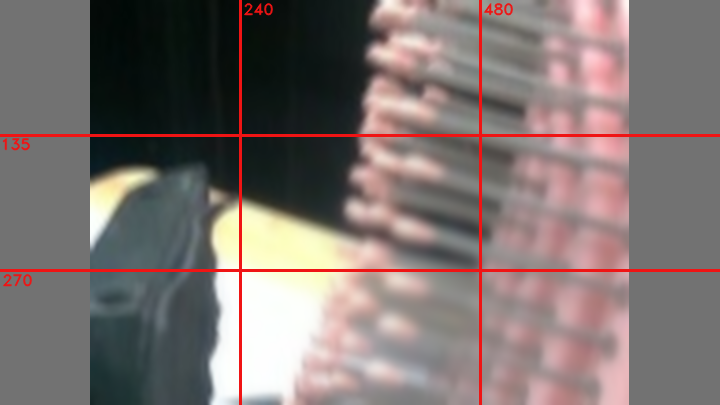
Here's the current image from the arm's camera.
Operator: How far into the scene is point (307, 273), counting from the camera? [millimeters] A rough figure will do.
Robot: 486 mm
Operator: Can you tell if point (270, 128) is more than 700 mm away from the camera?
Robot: yes
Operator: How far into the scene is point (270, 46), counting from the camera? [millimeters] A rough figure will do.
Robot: 1542 mm
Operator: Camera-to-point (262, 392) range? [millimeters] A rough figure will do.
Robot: 361 mm
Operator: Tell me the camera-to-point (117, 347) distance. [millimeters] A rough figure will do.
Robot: 73 mm
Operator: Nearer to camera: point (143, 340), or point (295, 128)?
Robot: point (143, 340)
